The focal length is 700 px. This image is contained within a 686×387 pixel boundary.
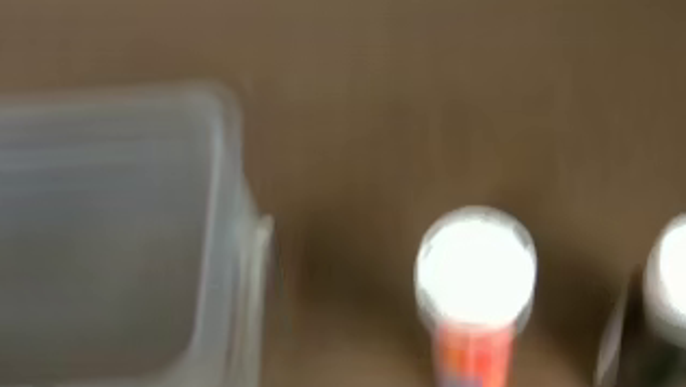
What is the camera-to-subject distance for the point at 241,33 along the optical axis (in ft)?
1.500

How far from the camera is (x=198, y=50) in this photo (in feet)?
1.490

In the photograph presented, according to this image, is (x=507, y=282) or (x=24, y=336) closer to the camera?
(x=507, y=282)

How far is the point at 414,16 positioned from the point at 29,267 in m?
0.266

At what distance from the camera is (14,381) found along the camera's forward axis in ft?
1.155

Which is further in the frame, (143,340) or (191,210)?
(191,210)

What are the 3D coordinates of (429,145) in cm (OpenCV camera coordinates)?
(4.9, -2.7, 39.0)

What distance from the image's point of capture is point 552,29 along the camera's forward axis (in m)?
0.423

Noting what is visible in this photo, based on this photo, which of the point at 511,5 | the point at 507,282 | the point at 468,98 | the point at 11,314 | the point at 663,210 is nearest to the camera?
the point at 507,282

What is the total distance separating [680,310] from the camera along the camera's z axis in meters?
0.210

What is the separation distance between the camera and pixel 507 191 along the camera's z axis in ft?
1.205

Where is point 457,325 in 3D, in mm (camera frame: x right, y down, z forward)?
(33, 37, 197)

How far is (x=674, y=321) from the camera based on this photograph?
0.217 meters

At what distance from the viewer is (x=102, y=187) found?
1.200 feet

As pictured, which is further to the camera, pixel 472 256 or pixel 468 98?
pixel 468 98

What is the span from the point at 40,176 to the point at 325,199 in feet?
0.461

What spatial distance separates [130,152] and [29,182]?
6.1cm

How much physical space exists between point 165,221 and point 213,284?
0.471ft

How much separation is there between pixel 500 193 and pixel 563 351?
9.0cm

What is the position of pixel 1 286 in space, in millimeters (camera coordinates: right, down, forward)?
(-176, 48, 381)

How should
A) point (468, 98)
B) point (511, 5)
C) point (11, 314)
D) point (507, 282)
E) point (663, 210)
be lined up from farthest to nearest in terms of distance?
point (511, 5) > point (468, 98) > point (11, 314) > point (663, 210) > point (507, 282)

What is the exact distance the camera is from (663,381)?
0.261m

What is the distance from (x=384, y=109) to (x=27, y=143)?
0.610 ft
